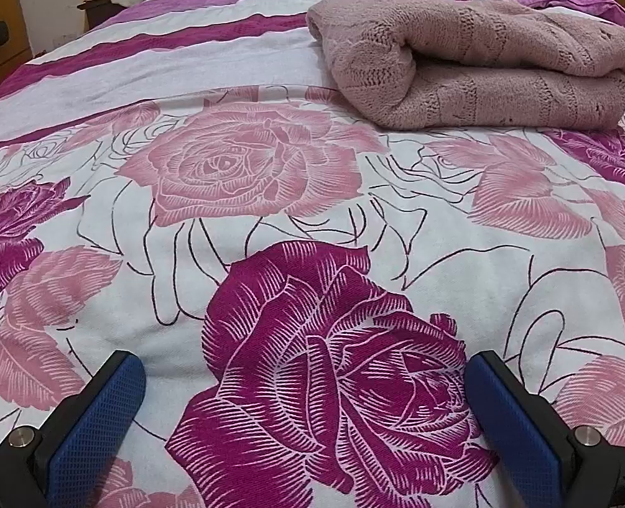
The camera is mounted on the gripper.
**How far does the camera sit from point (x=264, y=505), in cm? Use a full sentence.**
Point (x=264, y=505) appears at a camera distance of 7.3 cm.

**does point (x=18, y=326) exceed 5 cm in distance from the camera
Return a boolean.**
True

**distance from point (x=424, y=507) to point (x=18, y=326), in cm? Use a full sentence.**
Taking depth into account, point (x=424, y=507) and point (x=18, y=326) are 13.4 cm apart.

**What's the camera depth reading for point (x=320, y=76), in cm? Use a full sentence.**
Point (x=320, y=76) sits 25.1 cm from the camera.

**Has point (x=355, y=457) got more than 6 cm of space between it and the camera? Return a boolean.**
True

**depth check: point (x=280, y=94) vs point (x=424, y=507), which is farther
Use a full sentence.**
Of point (x=280, y=94) and point (x=424, y=507), the more distant from the viewpoint is point (x=280, y=94).

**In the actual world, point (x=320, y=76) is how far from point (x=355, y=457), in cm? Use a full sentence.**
Point (x=355, y=457) lies at a distance from point (x=320, y=76) of about 24.4 cm.

